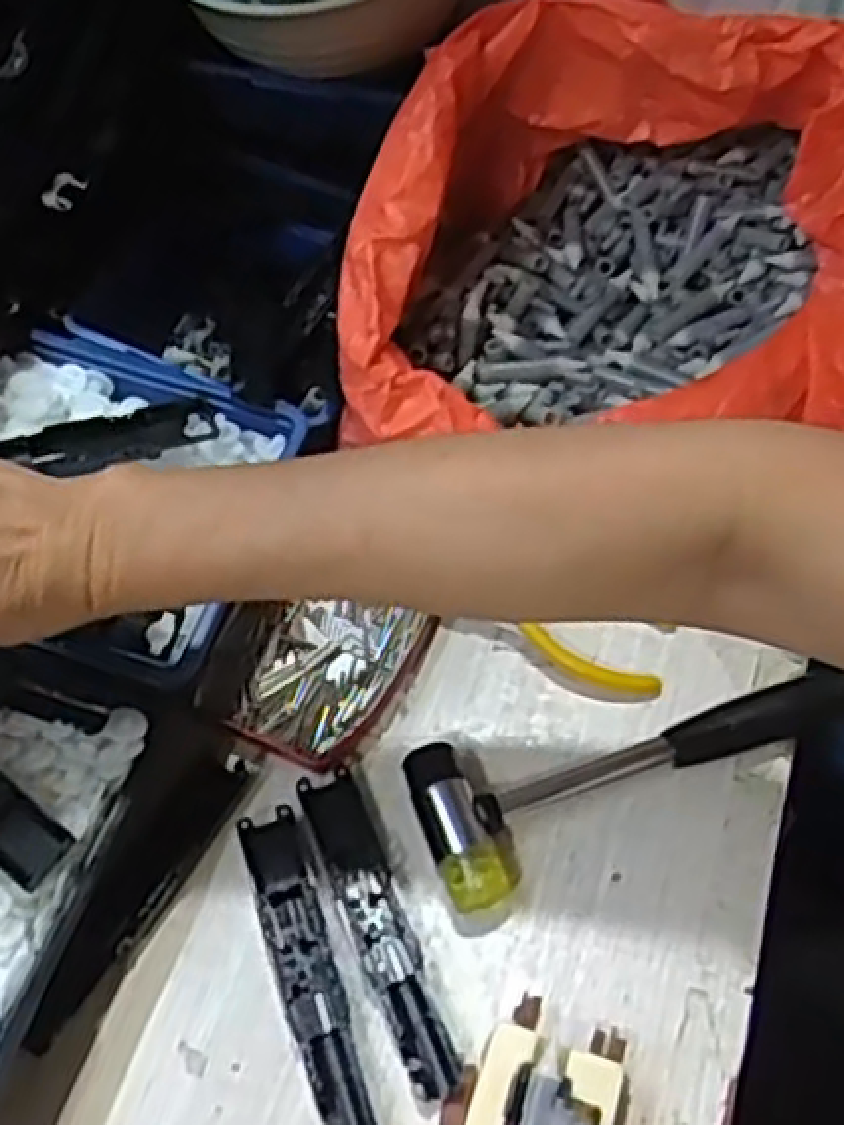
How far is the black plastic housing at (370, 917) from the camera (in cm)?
42.7
